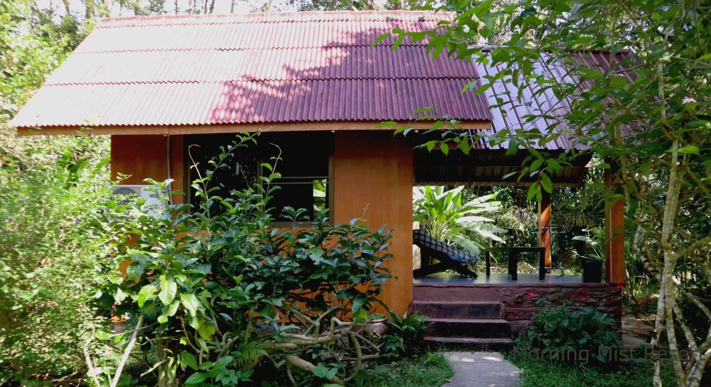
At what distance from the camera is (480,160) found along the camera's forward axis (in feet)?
29.3

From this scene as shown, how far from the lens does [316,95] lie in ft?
21.8

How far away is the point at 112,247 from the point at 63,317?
2.10 ft

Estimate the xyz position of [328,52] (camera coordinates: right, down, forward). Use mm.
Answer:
(-399, -2122, 7812)

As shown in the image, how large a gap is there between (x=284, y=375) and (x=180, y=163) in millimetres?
3345

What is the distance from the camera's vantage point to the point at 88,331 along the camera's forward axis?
14.7 feet

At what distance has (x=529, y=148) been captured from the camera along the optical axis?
11.2ft

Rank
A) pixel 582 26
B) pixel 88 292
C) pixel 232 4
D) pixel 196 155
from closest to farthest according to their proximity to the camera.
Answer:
pixel 582 26, pixel 88 292, pixel 196 155, pixel 232 4

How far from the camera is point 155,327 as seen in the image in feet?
13.9

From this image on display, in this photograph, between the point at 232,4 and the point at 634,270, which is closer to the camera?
the point at 634,270

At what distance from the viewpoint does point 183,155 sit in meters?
7.04

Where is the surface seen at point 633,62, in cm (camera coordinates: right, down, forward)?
(180, -85, 333)

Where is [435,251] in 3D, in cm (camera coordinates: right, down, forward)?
(141, 102, 909)

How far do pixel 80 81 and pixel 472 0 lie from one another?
5516mm

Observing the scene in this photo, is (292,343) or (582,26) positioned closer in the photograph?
(582,26)

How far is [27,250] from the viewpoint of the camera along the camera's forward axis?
388cm

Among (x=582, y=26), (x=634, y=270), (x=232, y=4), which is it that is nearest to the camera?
(x=582, y=26)

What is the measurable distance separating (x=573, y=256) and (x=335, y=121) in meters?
10.3

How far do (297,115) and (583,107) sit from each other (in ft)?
12.0

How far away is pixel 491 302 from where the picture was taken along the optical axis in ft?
23.4

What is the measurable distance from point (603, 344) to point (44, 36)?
51.2ft

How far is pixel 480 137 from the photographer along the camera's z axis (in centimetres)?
351

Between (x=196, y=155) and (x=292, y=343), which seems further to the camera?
(x=196, y=155)
